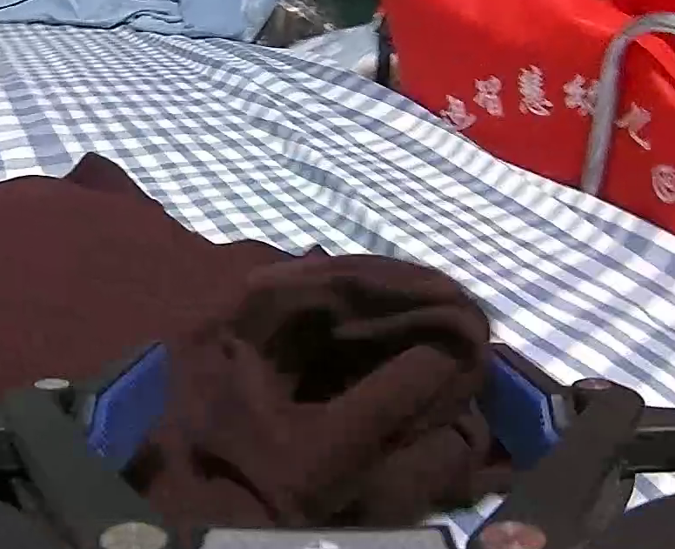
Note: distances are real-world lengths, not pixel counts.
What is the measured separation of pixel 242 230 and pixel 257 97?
332mm

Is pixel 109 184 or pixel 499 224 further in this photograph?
pixel 499 224

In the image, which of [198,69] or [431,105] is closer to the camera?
[431,105]

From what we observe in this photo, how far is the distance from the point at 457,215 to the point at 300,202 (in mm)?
146

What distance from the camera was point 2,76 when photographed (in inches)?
28.37

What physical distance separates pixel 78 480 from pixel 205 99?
0.761 meters

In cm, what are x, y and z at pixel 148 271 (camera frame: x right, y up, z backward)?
(-9.1, 0.0, -30.2)

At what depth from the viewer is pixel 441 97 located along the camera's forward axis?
753 millimetres

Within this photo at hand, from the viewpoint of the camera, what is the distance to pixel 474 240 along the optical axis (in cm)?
53.1

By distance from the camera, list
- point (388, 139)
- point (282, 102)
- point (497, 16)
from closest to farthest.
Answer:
1. point (497, 16)
2. point (388, 139)
3. point (282, 102)

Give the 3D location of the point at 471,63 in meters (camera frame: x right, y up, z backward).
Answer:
(0.153, 0.238, -0.695)

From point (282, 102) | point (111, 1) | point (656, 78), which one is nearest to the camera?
point (656, 78)

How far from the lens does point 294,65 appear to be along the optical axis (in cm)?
99.3

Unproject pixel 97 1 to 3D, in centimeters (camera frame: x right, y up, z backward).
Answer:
(-48.3, 53.7, -114.4)

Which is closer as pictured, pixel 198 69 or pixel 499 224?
pixel 499 224

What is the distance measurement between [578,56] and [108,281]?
0.504 metres

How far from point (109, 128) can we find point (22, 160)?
123mm

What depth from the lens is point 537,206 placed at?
24.31 inches

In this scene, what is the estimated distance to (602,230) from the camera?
596 mm

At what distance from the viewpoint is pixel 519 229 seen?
0.570 meters

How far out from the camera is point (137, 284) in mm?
291

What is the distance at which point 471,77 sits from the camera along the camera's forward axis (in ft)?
2.305

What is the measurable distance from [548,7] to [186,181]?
406 millimetres
